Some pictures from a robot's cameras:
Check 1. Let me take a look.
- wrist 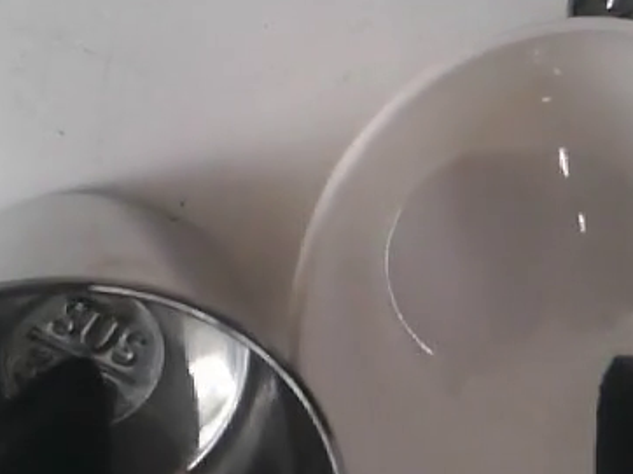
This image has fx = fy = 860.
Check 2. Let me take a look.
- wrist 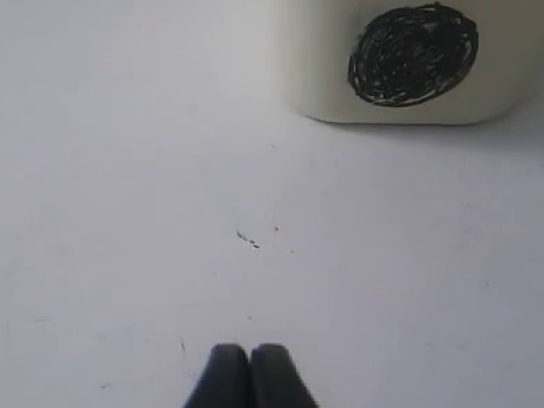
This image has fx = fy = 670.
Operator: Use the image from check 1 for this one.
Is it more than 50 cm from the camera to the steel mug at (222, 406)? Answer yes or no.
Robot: no
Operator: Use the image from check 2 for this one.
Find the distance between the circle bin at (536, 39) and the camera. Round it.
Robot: 36 cm
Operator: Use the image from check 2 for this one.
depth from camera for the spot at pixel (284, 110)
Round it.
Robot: 41 cm
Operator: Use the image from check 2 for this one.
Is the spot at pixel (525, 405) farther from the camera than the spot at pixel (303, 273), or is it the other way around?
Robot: the spot at pixel (303, 273)
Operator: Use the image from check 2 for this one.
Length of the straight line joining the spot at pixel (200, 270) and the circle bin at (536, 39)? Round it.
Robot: 22 cm
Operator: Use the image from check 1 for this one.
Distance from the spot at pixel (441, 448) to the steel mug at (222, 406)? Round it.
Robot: 5 cm
